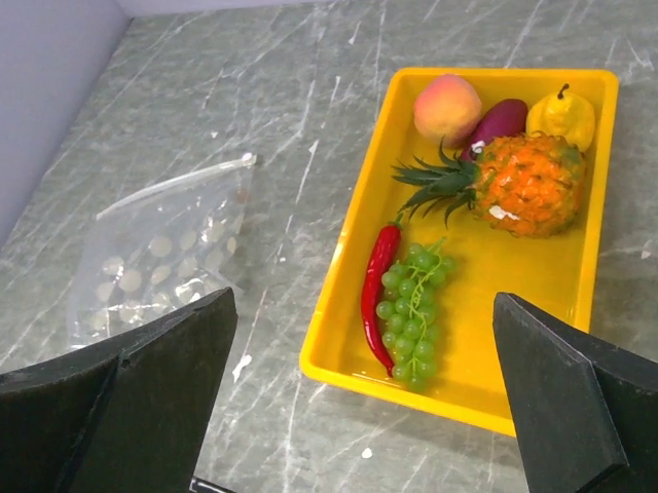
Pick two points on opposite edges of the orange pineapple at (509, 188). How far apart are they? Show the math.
True size ≈ 17.0 cm
Opposite edges: (407, 201), (583, 179)
Apparent size = √((583 − 407)² + (201 − 179)²) = 177 px
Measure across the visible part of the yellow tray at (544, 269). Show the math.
True size ≈ 24.6 cm
Opposite edges: (354, 193), (595, 265)
Apparent size = √((595 − 354)² + (265 − 193)²) = 252 px
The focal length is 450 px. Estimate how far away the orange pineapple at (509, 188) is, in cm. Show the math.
Depth = focal length × true size / apparent size = 450 × 17.0 / 177 = 43.2 cm
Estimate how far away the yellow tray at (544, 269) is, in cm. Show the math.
Depth = focal length × true size / apparent size = 450 × 24.6 / 252 = 43.9 cm
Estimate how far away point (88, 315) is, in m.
0.603
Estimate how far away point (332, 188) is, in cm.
57.3
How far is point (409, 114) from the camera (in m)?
0.545
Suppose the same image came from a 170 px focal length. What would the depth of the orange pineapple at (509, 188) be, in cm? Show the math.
Depth = focal length × true size / apparent size = 170 × 17.0 / 177 = 16.3 cm
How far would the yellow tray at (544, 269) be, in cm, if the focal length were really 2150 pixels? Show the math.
Depth = focal length × true size / apparent size = 2150 × 24.6 / 252 = 209.9 cm
